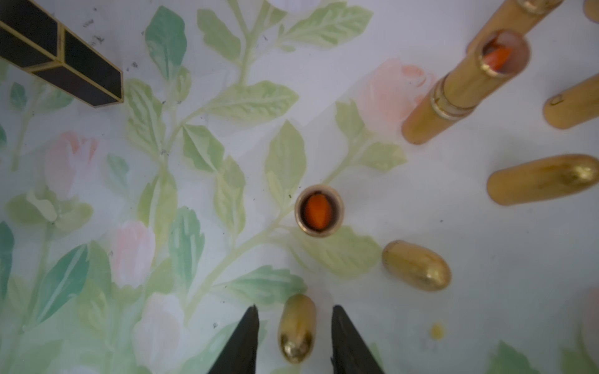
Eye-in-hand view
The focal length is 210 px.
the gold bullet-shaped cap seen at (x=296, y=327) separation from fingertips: 0.2 in.
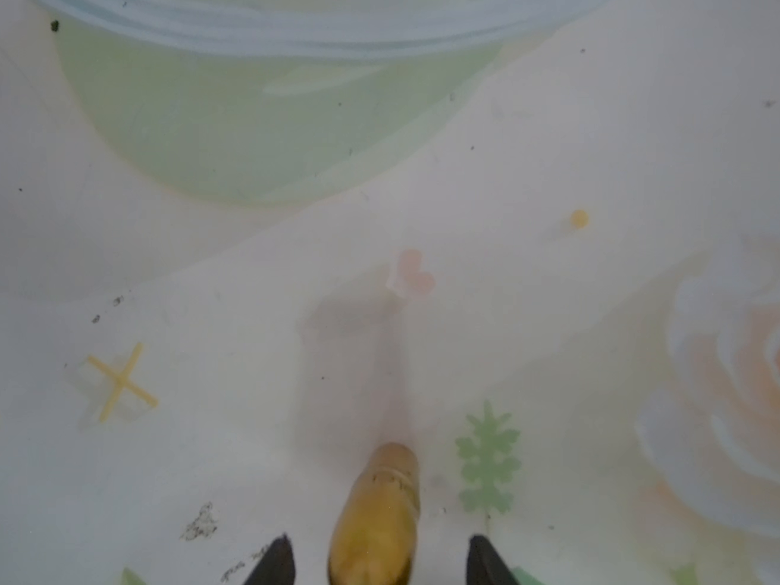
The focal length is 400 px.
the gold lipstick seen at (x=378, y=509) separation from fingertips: 0.6 in.
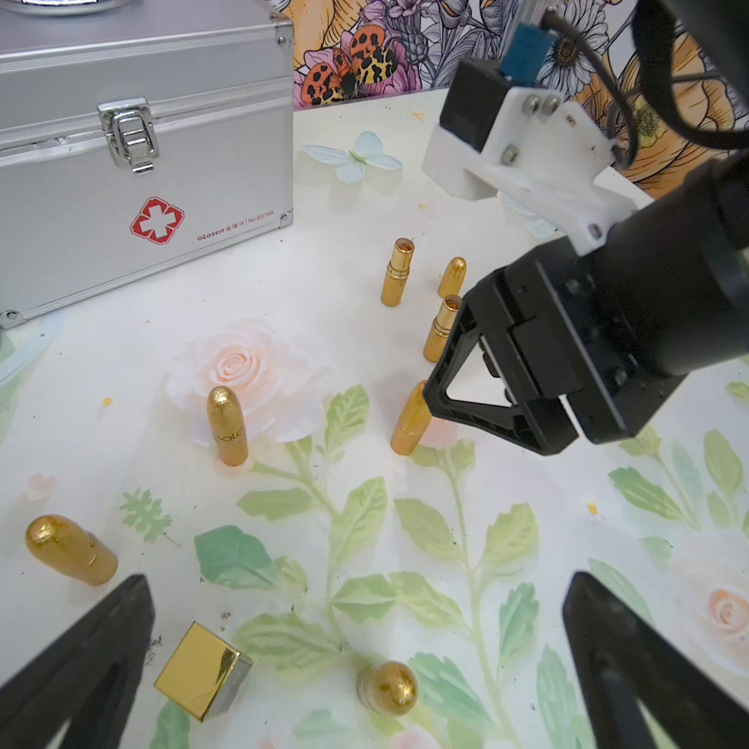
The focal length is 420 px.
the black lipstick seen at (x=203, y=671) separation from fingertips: 4.2 in.
